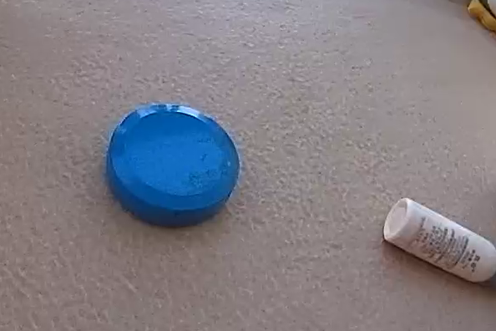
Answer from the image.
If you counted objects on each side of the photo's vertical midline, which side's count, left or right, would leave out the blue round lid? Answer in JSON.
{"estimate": "right"}
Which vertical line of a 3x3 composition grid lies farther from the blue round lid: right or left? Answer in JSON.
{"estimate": "right"}
